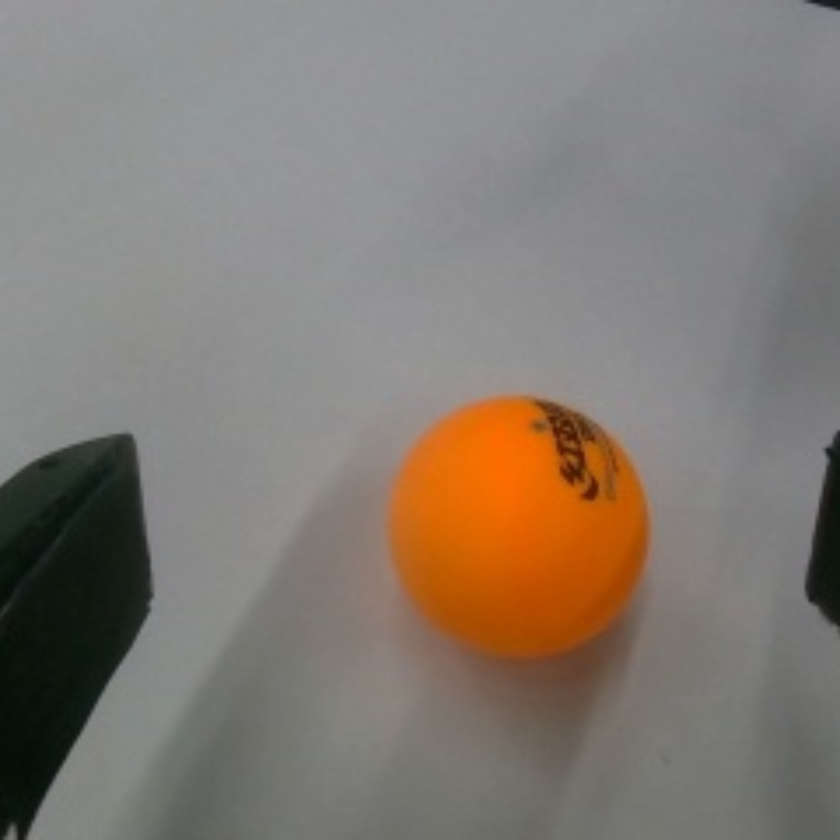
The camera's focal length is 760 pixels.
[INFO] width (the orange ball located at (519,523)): 3.8 centimetres
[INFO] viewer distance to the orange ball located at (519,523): 10.1 centimetres
